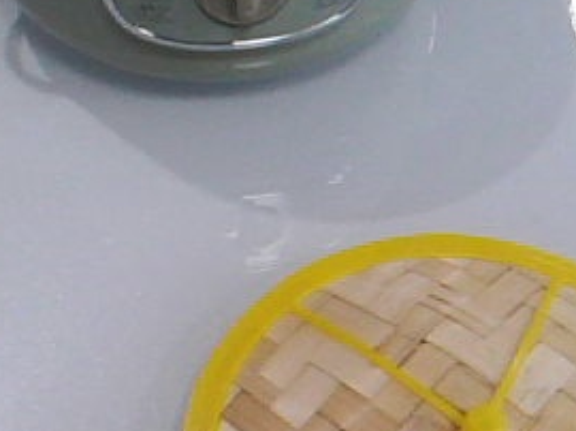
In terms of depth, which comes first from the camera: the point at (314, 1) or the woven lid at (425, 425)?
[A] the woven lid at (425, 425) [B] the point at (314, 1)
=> A
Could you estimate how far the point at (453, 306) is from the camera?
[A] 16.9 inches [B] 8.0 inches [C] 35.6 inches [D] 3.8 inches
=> A
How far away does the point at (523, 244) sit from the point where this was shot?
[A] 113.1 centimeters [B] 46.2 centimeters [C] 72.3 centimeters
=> B
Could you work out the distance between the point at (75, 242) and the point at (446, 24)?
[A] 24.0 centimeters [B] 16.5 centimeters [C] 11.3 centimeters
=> A
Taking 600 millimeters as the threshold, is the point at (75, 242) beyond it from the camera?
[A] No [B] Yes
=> A
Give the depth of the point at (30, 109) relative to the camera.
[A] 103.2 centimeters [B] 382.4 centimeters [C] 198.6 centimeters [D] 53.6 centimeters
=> D
